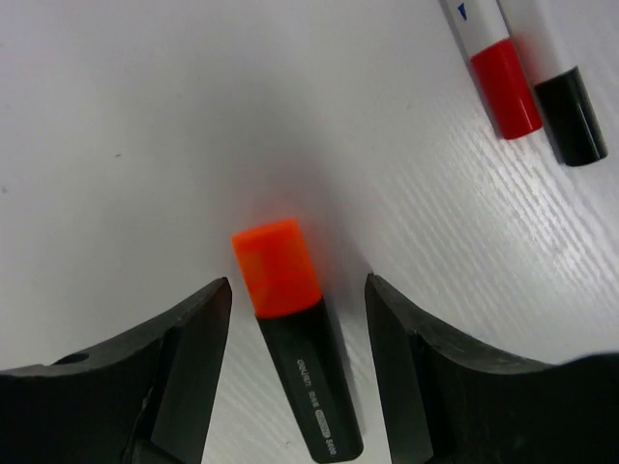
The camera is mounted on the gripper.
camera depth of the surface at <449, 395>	0.06 m
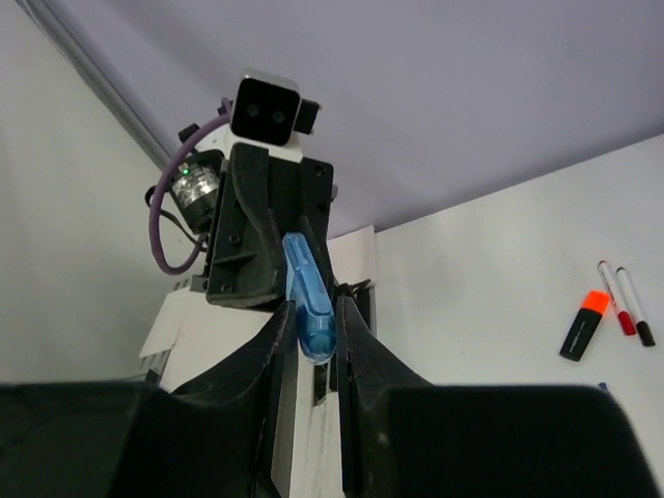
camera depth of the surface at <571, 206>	0.69 m
